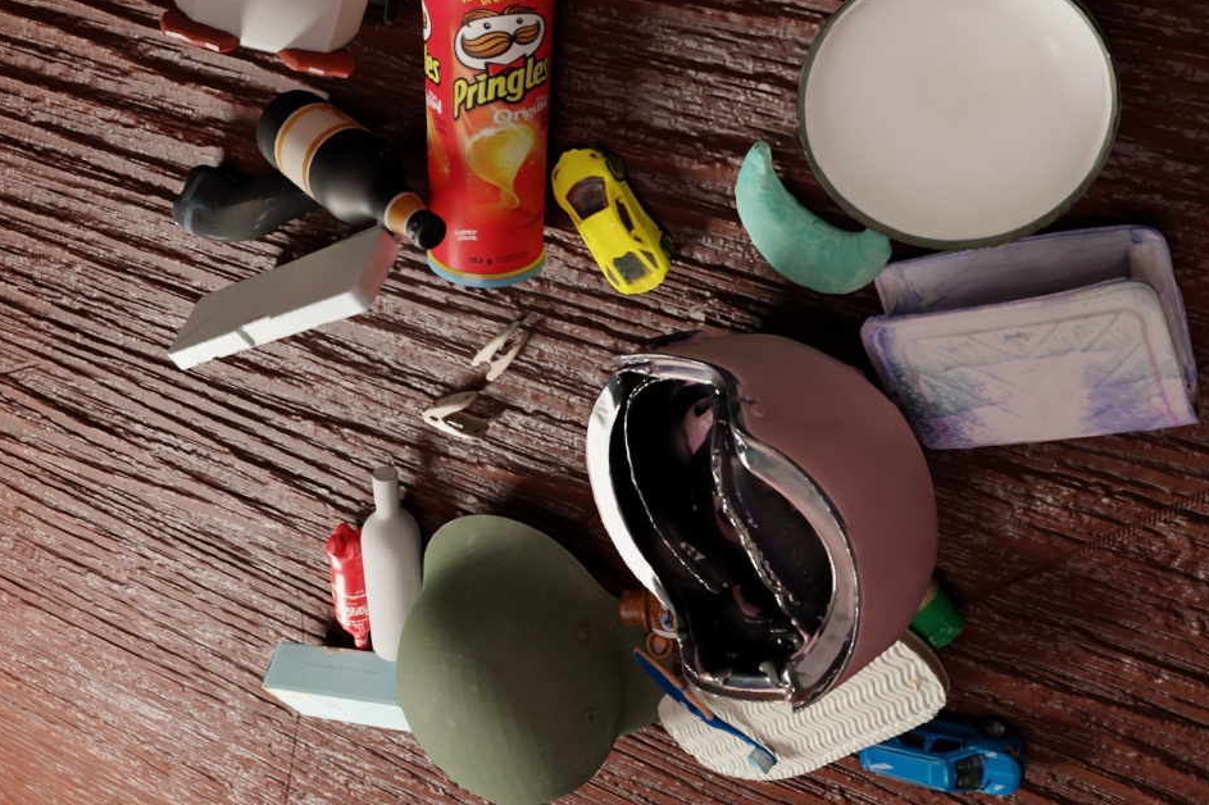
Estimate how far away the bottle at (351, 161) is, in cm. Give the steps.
Edge pixels: (264, 109), (443, 239)
Actual size ≈ 14.7 cm
Size in the image = √((443 - 264)² + (239 - 109)²) = 221 px
Focal length ≈ 1180 px
Distance = focal length · actual size / size in the image = 1180 · 14.7 / 221 = 78.5 cm
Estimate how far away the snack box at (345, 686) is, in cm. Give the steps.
Edge pixels: (265, 673), (397, 693)
Actual size ≈ 12.9 cm
Size in the image = √((397 - 265)² + (693 - 673)²) = 134 px
Distance = focal length · actual size / size in the image = 1180 · 12.9 / 134 = 113.6 cm
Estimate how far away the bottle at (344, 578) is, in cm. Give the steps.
Edge pixels: (343, 522), (356, 646)
Actual size ≈ 11.5 cm
Size in the image = √((356 - 343)² + (646 - 522)²) = 125 px
Distance = focal length · actual size / size in the image = 1180 · 11.5 / 125 = 108.6 cm
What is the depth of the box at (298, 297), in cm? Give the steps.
Edge pixels: (169, 350), (396, 257)
Actual size ≈ 17.7 cm
Size in the image = √((396 - 169)² + (350 - 257)²) = 245 px
Distance = focal length · actual size / size in the image = 1180 · 17.7 / 245 = 85.2 cm
